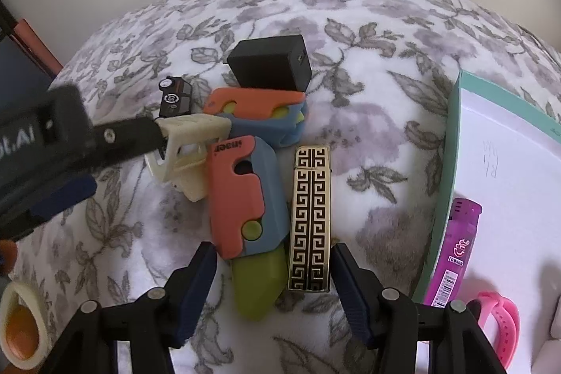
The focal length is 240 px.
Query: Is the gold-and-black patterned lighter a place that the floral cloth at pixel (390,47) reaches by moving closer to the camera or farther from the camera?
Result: closer
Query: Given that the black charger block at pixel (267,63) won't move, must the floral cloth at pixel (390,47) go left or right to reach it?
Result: left
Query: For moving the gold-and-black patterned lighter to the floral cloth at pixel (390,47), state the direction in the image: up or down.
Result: up
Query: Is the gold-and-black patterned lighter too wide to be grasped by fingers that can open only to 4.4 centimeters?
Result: no
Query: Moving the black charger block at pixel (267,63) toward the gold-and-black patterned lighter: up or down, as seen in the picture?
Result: down
